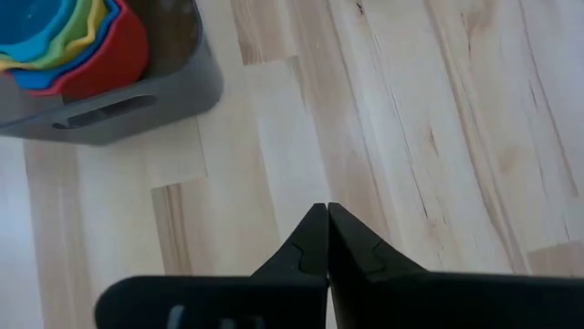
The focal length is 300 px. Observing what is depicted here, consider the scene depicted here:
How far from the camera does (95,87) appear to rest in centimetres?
18.7

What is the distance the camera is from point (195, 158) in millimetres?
221

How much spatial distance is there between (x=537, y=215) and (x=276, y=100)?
210 mm

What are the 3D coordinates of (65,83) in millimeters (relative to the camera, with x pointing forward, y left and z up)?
(168, 132, 47)

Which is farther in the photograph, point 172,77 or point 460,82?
point 460,82

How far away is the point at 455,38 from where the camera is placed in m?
0.234

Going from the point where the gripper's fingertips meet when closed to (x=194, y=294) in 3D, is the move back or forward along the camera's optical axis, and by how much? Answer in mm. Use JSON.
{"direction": "back", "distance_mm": 75}

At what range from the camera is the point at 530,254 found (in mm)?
210

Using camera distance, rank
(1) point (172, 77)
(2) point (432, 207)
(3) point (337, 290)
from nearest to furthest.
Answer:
(3) point (337, 290)
(1) point (172, 77)
(2) point (432, 207)

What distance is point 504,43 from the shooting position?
0.764 feet

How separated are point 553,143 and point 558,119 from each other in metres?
0.020

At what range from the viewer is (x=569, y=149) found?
22.0 centimetres

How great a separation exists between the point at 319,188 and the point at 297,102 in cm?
6.8

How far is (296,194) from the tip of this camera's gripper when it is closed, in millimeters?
109

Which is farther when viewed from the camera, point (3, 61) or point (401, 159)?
point (401, 159)

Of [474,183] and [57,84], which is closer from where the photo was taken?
[57,84]

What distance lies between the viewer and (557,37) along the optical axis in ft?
0.765

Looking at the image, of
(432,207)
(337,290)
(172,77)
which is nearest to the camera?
(337,290)

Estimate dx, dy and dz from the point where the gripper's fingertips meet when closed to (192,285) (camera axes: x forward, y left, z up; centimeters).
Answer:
(-7.5, 2.2, 0.5)

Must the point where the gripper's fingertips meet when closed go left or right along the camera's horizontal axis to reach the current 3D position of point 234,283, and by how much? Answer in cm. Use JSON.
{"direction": "left", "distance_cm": 1.8}

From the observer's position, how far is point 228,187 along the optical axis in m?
0.218

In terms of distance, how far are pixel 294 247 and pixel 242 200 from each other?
151mm

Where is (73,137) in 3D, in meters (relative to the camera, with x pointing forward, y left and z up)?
(0.186, 0.140, 0.018)

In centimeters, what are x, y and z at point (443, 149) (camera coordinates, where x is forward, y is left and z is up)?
(22.1, -11.2, 1.2)

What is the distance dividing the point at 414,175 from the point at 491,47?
123mm

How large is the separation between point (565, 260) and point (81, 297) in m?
0.344

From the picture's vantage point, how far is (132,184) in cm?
21.9
